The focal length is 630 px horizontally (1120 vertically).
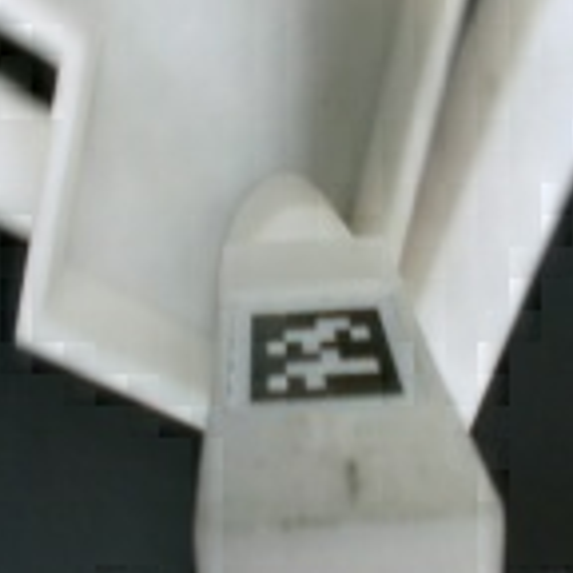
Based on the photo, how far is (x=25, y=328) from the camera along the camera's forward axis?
145 millimetres

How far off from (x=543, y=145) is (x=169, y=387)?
0.088 metres

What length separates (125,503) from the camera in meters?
0.158

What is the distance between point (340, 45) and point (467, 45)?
29 mm

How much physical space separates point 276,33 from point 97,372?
0.198ft

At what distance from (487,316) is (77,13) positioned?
0.097 meters

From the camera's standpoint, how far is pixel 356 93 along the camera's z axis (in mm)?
152

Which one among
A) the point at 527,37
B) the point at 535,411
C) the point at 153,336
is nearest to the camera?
the point at 527,37

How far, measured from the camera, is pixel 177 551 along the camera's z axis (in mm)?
161

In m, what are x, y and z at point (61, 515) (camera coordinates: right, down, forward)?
(-0.055, 0.032, 0.156)

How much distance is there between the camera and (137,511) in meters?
0.158

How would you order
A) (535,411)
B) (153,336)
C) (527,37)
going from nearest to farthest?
(527,37) < (153,336) < (535,411)

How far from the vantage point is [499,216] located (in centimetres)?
13.3

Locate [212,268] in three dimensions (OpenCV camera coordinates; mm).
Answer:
(-18, -2, 152)

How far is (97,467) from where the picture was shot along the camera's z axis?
0.510 ft

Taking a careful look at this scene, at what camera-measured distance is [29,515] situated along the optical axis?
0.507 ft

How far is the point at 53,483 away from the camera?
0.506ft

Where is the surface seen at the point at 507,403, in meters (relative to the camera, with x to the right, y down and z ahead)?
(0.061, 0.018, 0.172)

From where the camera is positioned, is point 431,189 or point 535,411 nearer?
point 431,189

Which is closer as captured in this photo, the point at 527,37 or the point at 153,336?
the point at 527,37

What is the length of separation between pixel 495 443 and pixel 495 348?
0.136 feet

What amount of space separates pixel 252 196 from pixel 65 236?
43 mm
